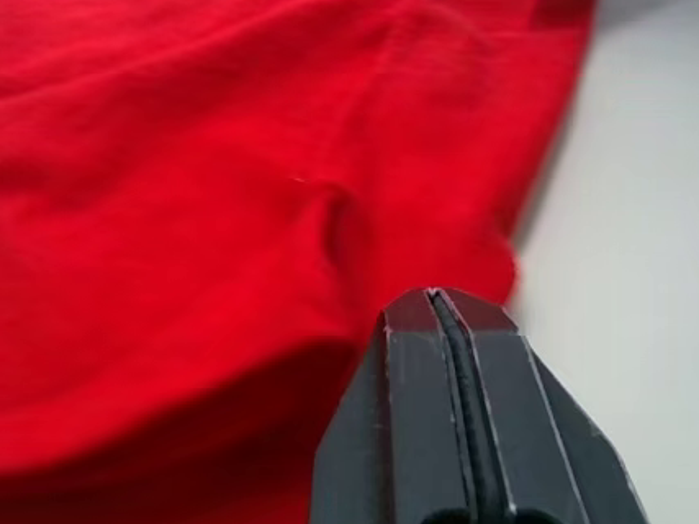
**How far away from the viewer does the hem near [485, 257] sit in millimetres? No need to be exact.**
127mm

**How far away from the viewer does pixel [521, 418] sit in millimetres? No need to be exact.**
63mm

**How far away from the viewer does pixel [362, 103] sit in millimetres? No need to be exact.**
166mm

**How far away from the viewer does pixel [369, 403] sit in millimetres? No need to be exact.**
67mm

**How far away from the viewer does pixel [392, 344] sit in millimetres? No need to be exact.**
71mm

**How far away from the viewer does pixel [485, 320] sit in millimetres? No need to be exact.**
76mm

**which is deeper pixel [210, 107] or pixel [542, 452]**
pixel [210, 107]

